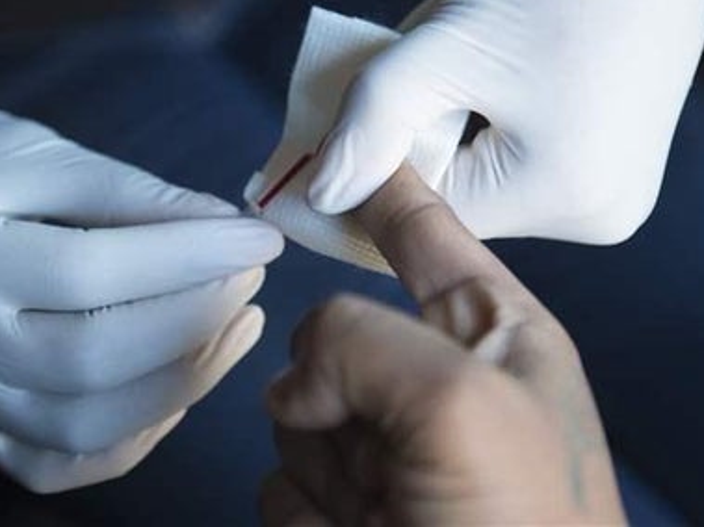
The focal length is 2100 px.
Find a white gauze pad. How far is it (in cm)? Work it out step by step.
Pixel: (311, 128)
Edges: (316, 251), (352, 17)
Size in the image = √((352 − 316)² + (251 − 17)²) = 237 px
Physical size ≈ 6.7 cm
Distance = focal length × physical size / size in the image = 2100 × 6.7 / 237 = 59.4 cm
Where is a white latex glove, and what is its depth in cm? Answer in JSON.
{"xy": [23, 277], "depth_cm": 60.4}
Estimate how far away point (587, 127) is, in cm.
59.5
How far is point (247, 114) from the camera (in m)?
0.74
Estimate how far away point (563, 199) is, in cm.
60.5
